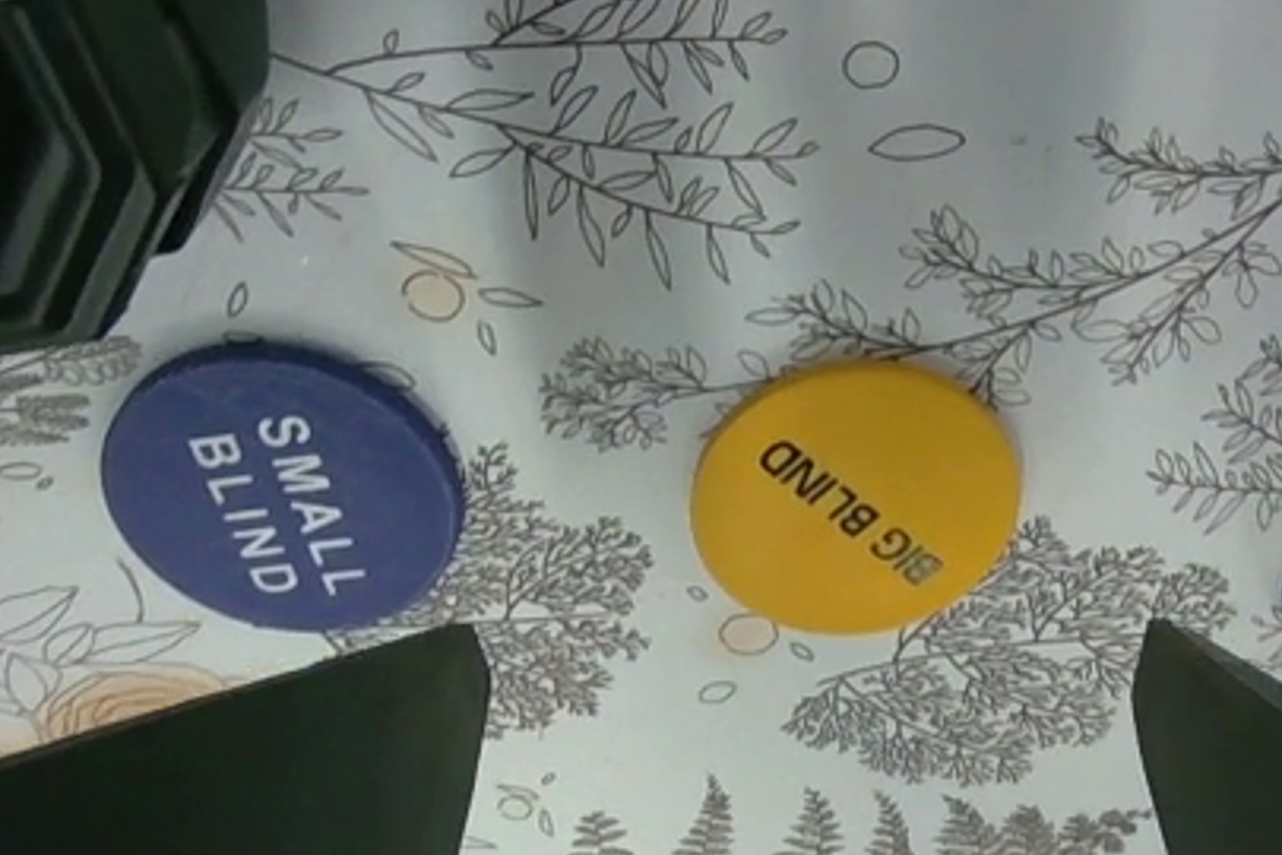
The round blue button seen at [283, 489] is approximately 47 mm in width.
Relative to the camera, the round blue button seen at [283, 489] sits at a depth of 171 mm.
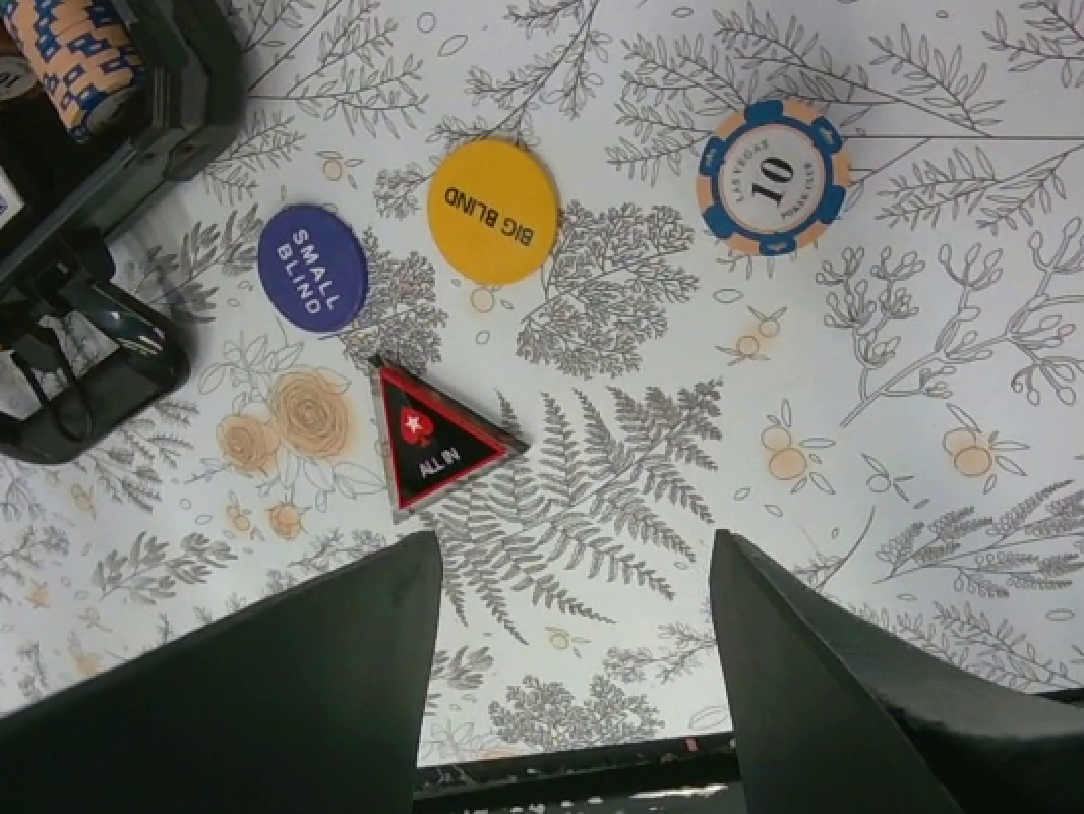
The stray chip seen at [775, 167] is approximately 40 mm in width.
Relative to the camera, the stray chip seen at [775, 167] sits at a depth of 213 mm.
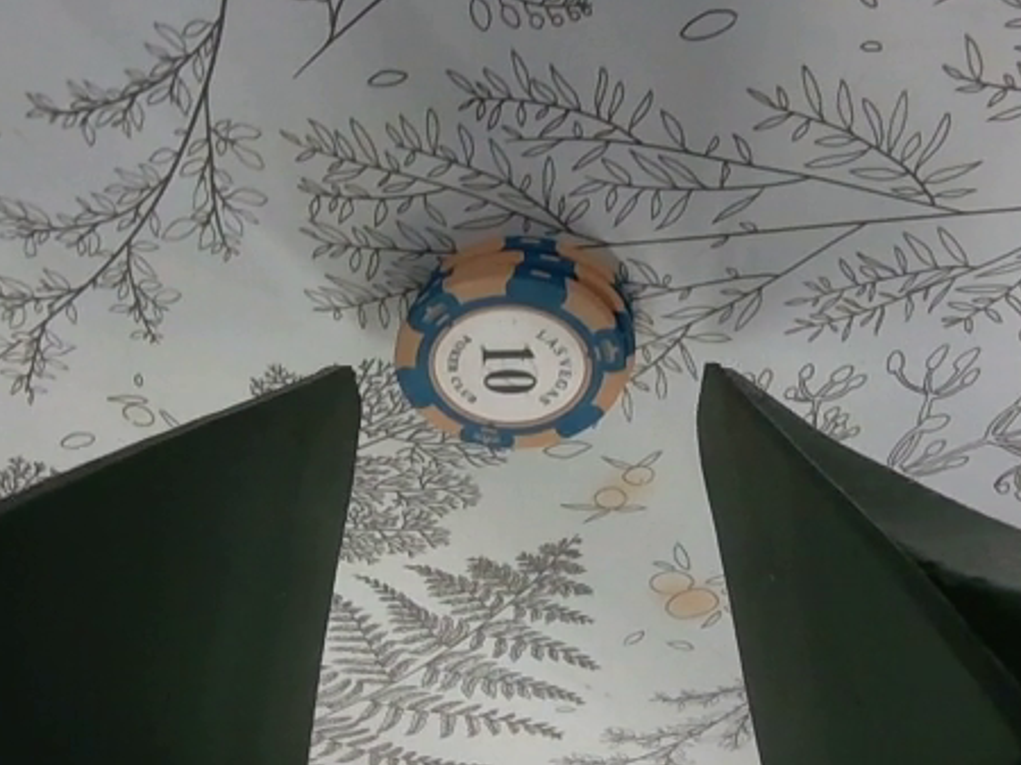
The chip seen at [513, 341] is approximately 40 mm in width.
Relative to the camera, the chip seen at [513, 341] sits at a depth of 150 mm.
